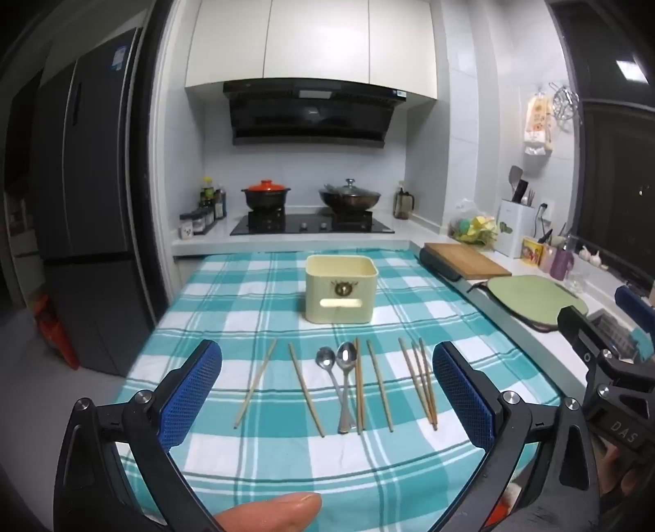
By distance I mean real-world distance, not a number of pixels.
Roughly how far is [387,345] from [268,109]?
121.3 cm

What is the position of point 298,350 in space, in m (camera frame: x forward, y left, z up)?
(0.485, 0.053, -0.159)

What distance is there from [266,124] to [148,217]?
0.769m

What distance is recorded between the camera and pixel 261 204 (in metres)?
1.144

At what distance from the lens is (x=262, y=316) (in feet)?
1.939

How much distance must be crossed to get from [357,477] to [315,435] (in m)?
0.091

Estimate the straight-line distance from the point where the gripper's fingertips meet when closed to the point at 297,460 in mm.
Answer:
258

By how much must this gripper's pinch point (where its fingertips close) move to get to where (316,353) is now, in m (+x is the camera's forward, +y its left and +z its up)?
(0.350, 0.016, -0.129)

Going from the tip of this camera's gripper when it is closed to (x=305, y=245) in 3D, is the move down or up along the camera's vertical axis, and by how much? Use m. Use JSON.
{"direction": "up", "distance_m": 0.136}

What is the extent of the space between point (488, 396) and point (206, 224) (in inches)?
48.54

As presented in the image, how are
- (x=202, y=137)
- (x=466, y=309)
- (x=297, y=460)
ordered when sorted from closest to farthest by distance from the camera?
(x=297, y=460), (x=466, y=309), (x=202, y=137)

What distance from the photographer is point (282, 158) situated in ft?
4.480

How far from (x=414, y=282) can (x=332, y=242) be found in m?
0.375

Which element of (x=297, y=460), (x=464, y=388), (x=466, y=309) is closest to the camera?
(x=464, y=388)

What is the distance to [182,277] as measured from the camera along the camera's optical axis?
0.970 m

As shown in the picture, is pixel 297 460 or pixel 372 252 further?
pixel 372 252

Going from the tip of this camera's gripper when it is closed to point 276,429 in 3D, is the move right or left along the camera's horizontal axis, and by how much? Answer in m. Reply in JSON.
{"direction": "left", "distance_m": 0.070}

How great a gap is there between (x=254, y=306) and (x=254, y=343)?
0.500ft

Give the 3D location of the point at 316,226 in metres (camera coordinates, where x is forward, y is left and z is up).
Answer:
(1.181, 0.042, 0.208)

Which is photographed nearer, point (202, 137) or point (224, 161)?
point (202, 137)

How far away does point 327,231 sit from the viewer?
3.672ft

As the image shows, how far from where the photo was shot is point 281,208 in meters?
1.220

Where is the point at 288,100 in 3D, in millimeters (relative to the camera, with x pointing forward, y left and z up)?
(1057, 183, 863)

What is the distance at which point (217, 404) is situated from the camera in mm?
342

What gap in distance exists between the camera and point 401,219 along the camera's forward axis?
1.444 m

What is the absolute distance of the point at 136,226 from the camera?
777 mm
